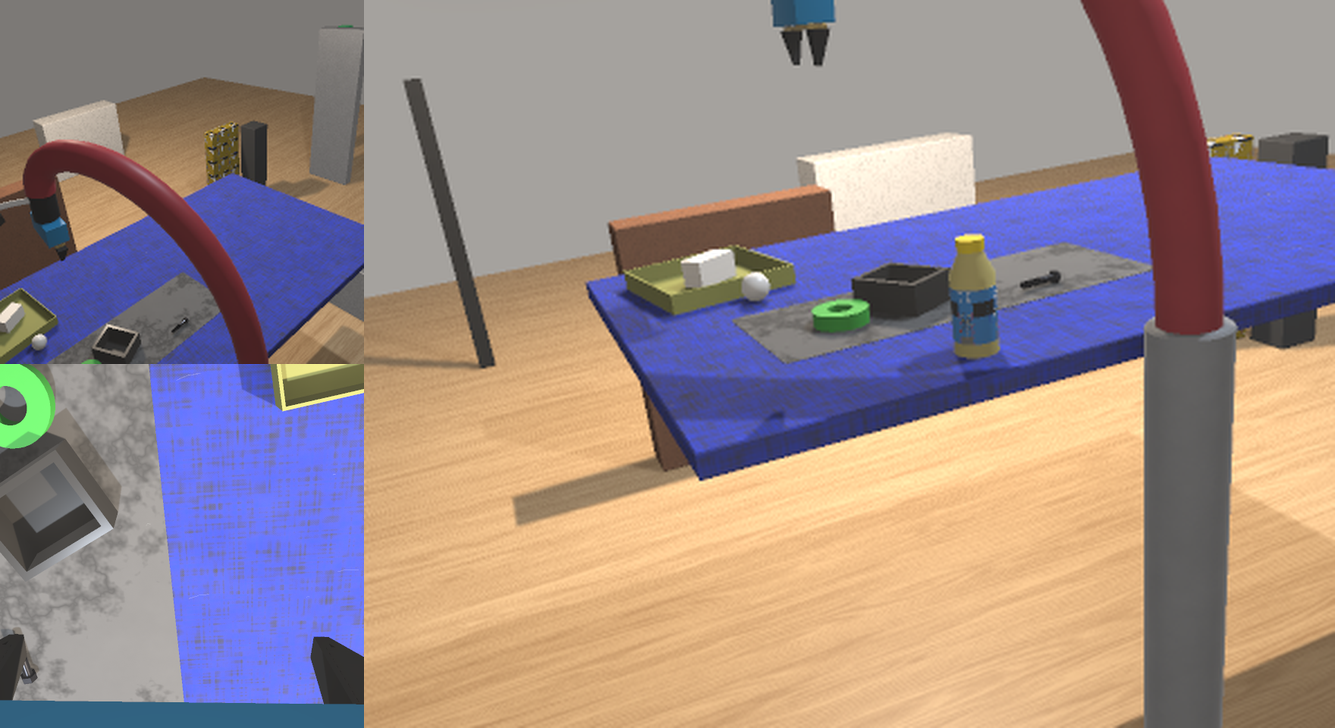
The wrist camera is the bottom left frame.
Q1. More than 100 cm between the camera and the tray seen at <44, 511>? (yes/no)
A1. no

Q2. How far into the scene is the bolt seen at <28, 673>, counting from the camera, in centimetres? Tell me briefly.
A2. From the lens, the bolt seen at <28, 673> is about 52.4 cm away.

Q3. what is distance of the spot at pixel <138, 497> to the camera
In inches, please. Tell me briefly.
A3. In camera coordinates, the spot at pixel <138, 497> has a depth of 18.0 in.

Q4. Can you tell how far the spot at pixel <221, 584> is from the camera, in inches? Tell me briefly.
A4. The spot at pixel <221, 584> appears at a camera distance of 19.6 in.

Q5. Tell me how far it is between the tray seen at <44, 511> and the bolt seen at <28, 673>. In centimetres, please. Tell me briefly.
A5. distance from the tray seen at <44, 511> to the bolt seen at <28, 673> is roughly 18.8 cm

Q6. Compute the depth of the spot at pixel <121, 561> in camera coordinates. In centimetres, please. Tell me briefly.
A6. The spot at pixel <121, 561> sits 48.4 cm from the camera.

